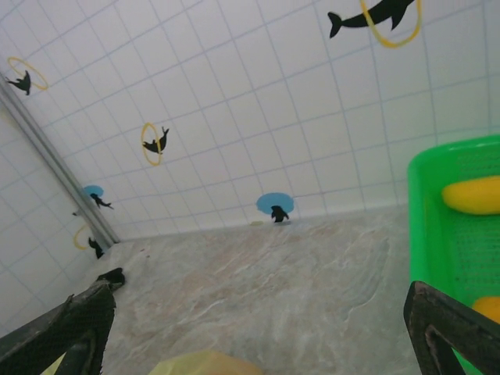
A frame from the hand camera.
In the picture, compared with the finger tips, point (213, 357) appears lower.
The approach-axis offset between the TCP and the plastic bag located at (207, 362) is 11 centimetres.
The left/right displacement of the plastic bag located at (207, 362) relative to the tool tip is 4 centimetres to the left.
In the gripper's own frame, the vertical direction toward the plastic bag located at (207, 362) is down.
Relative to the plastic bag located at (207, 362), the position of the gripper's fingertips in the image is higher.
